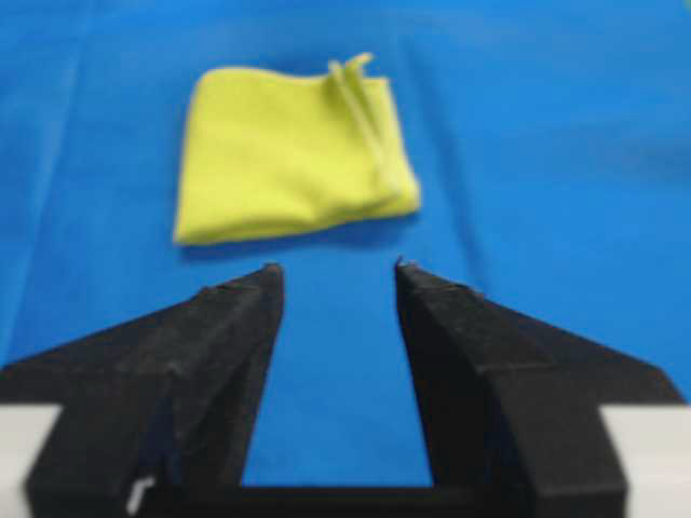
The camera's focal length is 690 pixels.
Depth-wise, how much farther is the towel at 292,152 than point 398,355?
69 mm
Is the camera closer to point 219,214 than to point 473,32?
Yes
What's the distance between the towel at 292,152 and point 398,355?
156 mm
